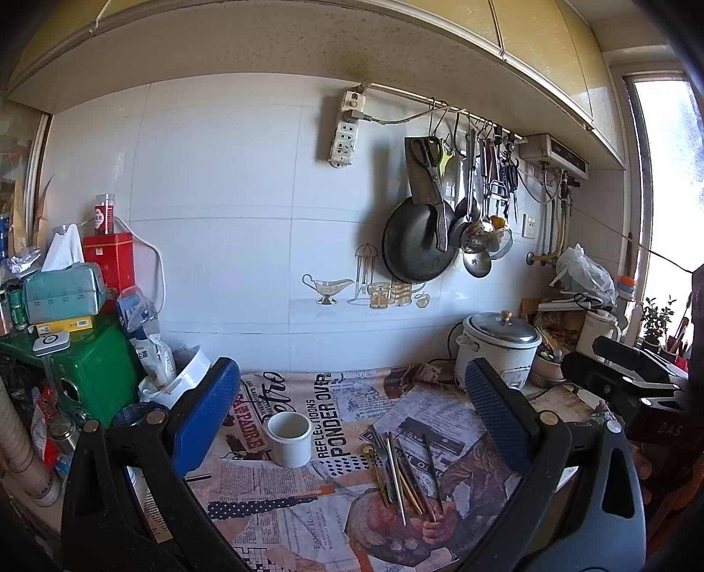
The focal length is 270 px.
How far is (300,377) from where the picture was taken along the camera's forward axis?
0.69 m

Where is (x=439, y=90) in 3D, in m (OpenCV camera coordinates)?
(0.229, -0.509, 0.555)

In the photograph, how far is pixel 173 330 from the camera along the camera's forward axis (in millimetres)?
593

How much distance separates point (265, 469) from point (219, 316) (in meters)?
0.39

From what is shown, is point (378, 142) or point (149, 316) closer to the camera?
point (149, 316)

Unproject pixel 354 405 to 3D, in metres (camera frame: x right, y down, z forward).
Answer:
(0.006, 0.325, 0.670)

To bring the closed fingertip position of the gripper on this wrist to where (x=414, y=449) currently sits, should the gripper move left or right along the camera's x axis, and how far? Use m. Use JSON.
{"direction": "right", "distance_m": 0.138}

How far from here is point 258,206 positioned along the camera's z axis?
0.59 m

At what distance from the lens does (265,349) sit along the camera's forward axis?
67.9cm

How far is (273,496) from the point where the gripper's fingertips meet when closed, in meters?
0.44

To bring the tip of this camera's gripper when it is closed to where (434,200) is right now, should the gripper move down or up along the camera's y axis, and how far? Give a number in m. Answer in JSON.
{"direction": "up", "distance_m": 0.234}

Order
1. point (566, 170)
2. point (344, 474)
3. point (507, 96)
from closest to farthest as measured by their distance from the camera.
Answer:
point (344, 474), point (507, 96), point (566, 170)

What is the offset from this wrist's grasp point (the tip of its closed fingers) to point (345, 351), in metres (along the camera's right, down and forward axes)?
(-0.020, 0.157, 0.614)

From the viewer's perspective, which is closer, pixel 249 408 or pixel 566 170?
pixel 249 408

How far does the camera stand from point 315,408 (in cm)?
64.4

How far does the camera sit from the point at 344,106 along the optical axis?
54.5 centimetres

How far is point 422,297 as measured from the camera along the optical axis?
774mm

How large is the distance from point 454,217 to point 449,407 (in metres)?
0.52

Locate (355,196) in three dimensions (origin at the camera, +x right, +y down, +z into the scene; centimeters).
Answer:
(0.7, -21.8, 65.0)

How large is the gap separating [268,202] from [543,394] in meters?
0.97

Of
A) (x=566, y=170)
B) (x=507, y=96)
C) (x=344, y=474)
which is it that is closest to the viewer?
(x=344, y=474)

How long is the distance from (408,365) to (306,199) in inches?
22.59

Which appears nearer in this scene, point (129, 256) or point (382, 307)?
point (129, 256)

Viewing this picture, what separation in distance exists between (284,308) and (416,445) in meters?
0.46

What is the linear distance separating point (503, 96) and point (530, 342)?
0.66 metres

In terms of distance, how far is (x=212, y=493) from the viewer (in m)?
0.33

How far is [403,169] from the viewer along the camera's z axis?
26.21 inches
